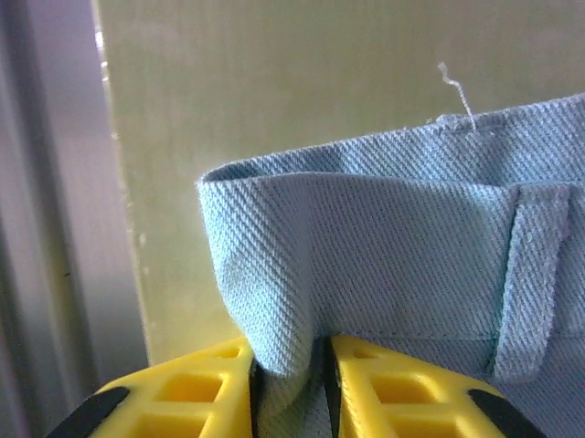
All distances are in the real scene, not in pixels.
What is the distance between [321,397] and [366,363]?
0.017 m

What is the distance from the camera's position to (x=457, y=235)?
0.081m

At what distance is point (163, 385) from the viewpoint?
0.218ft

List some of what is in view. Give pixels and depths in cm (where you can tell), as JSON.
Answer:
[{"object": "grey metal rail", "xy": [55, 229]}, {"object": "pale yellow-green table", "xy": [275, 82], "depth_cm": 8.1}, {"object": "loose thread", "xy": [463, 99]}]

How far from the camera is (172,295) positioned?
90mm

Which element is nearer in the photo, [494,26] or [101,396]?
[101,396]

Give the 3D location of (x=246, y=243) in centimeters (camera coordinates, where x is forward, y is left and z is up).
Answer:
(6.7, 0.9, -0.5)

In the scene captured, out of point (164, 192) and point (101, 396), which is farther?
point (164, 192)

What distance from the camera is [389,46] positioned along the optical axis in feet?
0.266

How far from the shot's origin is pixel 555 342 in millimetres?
85

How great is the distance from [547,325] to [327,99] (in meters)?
0.072

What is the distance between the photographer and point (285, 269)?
69mm

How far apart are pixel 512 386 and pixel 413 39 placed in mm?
86

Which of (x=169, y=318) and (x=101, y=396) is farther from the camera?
(x=169, y=318)

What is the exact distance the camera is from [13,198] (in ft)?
0.323

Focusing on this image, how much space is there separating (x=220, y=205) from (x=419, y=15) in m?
0.063

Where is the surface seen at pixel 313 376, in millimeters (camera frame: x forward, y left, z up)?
(83, -5, -36)

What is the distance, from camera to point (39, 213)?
0.328 feet
